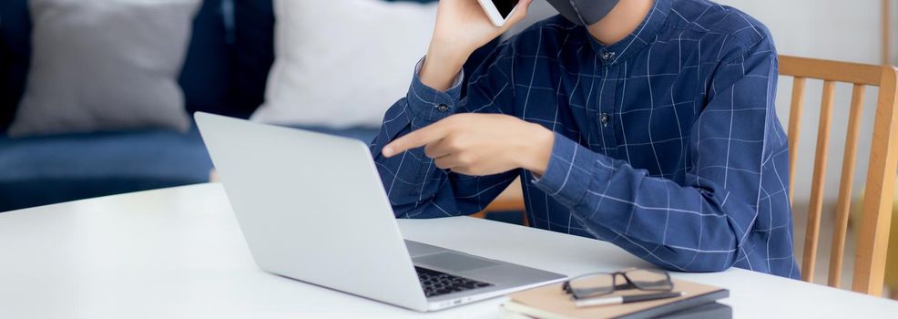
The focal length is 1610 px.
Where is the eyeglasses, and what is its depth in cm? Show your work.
Pixel: (612, 284)
Edge pixels: (562, 287), (669, 278)
Apparent size = √((669 - 562)² + (287 - 278)²) = 107 px
Physical size ≈ 12.6 cm
Depth = focal length × physical size / apparent size = 1610 × 12.6 / 107 = 189.6 cm
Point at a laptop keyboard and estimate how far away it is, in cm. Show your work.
Pixel: (444, 282)
Edge pixels: (418, 279), (491, 285)
Apparent size = √((491 - 418)² + (285 - 279)²) = 73 px
Physical size ≈ 9.2 cm
Depth = focal length × physical size / apparent size = 1610 × 9.2 / 73 = 202.9 cm
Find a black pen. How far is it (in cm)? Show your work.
Pixel: (626, 299)
Edge pixels: (574, 303), (685, 293)
Apparent size = √((685 - 574)² + (303 - 293)²) = 111 px
Physical size ≈ 12.7 cm
Depth = focal length × physical size / apparent size = 1610 × 12.7 / 111 = 184.2 cm
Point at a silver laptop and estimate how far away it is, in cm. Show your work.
Pixel: (341, 220)
Edge pixels: (196, 118), (559, 280)
Apparent size = √((559 - 196)² + (280 - 118)²) = 398 px
Physical size ≈ 49.2 cm
Depth = focal length × physical size / apparent size = 1610 × 49.2 / 398 = 199.0 cm
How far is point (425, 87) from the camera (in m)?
2.51
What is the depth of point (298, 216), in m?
2.02
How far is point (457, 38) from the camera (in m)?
2.54
